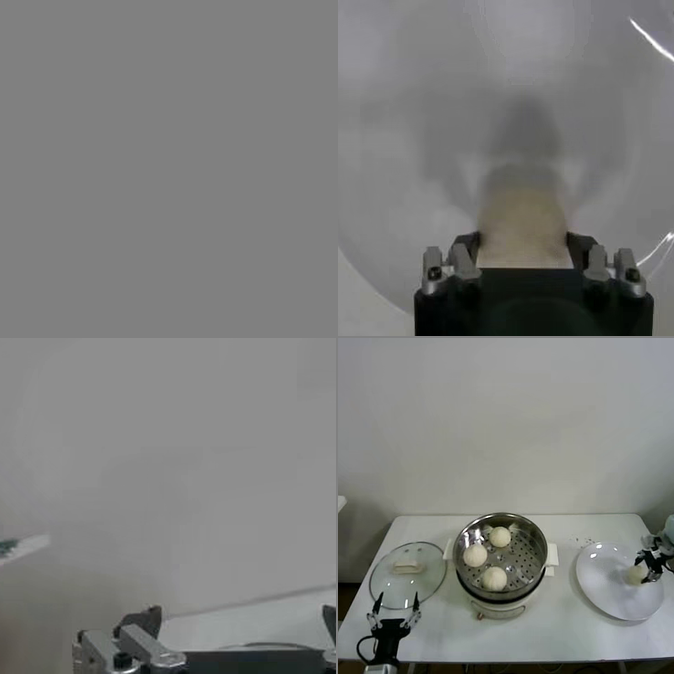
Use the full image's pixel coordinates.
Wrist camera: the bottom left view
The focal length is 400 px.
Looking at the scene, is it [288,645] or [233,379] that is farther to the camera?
[233,379]

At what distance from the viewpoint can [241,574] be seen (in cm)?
69.7

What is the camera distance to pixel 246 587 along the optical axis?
69.8 centimetres

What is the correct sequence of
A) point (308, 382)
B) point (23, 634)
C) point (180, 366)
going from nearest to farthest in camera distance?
point (308, 382) → point (180, 366) → point (23, 634)

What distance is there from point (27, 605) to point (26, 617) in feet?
0.086

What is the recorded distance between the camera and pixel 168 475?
0.712m

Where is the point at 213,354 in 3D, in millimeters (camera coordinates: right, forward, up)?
(76, 664, 249)

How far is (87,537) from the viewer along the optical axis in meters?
0.770

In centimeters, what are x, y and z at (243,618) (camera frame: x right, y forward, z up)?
(12.4, 64.0, -18.3)

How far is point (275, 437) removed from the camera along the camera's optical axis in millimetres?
652

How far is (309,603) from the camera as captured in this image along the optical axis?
2.026 ft

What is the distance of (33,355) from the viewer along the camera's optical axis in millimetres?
754

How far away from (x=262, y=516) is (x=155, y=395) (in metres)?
0.275

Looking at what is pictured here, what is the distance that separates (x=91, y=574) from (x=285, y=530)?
370 mm

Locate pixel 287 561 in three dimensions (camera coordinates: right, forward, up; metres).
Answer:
(0.208, 0.672, -0.095)

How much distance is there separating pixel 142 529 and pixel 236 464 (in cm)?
20.6

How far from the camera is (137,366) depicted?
703 millimetres

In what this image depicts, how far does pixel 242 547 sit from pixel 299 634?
0.656 ft

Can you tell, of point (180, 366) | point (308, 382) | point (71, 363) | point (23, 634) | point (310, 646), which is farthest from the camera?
point (23, 634)

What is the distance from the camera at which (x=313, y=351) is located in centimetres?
61.8

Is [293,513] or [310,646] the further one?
[293,513]

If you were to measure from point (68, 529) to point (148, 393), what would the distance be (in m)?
0.289

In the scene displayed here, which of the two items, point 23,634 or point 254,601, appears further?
point 23,634
